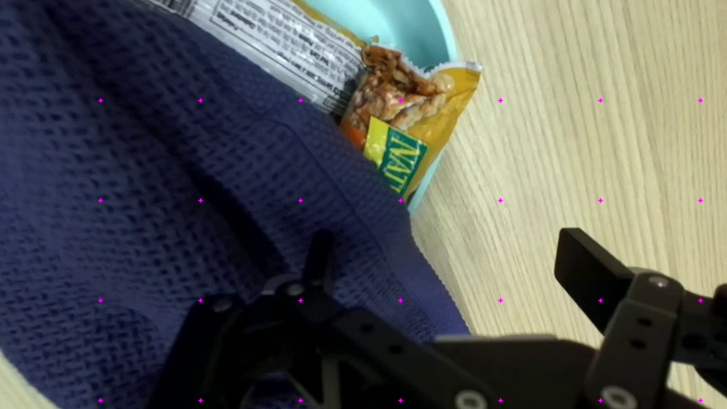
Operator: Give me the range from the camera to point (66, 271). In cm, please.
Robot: 14.2 cm.
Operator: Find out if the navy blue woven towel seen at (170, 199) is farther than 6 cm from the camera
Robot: Yep.
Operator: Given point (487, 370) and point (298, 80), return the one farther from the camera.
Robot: Point (298, 80).
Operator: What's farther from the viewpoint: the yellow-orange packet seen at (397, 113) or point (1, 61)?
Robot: The yellow-orange packet seen at (397, 113).
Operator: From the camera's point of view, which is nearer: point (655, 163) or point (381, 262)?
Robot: Point (381, 262).
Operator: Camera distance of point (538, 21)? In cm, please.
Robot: 19.8 cm.
